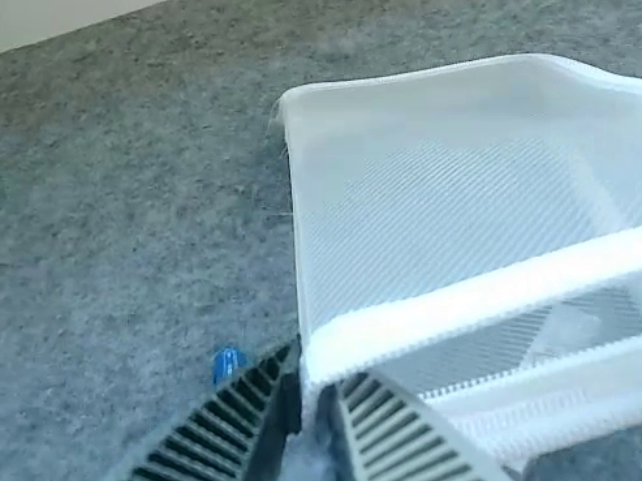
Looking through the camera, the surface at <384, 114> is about 28.4 centimetres away.
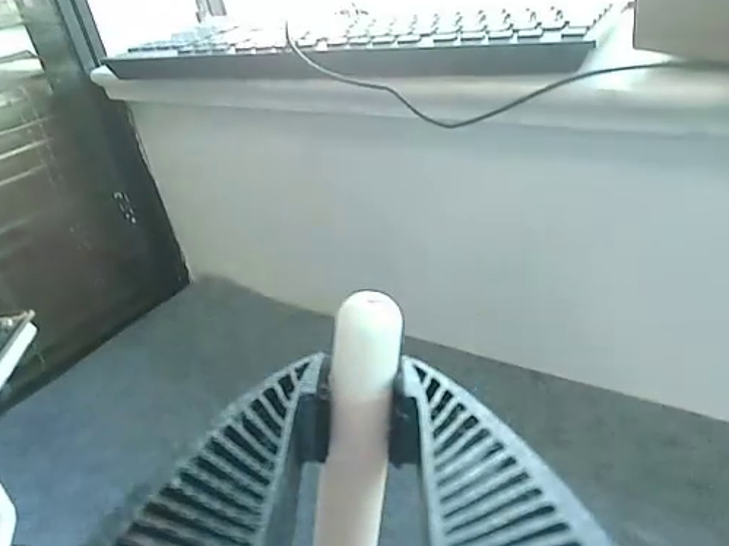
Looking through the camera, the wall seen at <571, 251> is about 50.5 centimetres away.
